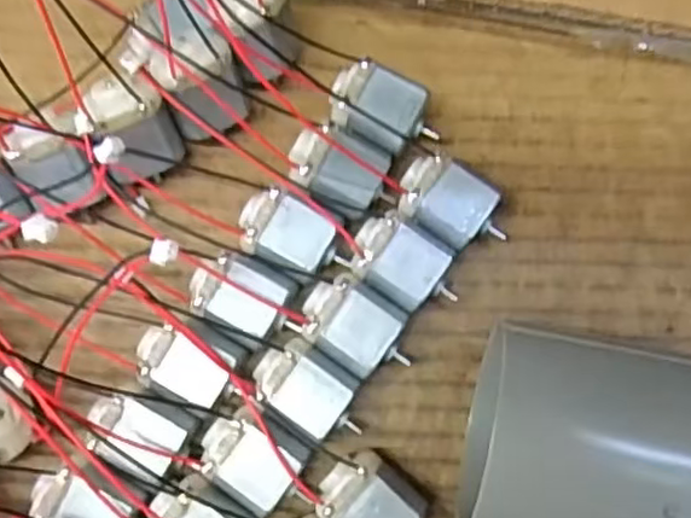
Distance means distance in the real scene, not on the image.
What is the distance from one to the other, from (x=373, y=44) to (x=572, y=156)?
0.06 metres

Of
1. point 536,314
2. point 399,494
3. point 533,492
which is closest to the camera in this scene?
point 533,492

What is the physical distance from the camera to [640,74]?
8.07 inches

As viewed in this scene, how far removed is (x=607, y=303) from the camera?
19.6 cm

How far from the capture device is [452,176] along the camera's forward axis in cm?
18.6

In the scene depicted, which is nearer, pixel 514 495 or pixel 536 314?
pixel 514 495

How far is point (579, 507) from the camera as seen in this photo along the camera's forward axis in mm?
142

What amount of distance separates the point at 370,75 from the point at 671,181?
0.282 ft

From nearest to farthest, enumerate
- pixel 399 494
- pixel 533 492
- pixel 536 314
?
pixel 533 492
pixel 399 494
pixel 536 314

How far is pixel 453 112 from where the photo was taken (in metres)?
0.20

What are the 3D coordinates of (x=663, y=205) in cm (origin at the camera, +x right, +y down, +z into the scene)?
(8.5, -1.4, 20.0)

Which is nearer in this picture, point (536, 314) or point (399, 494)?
point (399, 494)

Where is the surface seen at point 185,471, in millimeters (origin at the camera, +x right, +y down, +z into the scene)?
(-37, 49, 177)

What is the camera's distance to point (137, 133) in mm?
182

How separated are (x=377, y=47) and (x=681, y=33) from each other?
0.08m

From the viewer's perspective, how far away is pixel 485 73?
20.5cm

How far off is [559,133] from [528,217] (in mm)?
25

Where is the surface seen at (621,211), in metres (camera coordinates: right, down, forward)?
(0.074, -0.013, 0.200)

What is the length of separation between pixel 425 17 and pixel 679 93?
0.238 ft

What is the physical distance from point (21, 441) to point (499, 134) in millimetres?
139

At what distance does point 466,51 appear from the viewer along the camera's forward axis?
20.6 centimetres

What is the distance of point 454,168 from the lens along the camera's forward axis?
0.19 m

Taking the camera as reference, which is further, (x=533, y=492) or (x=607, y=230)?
(x=607, y=230)
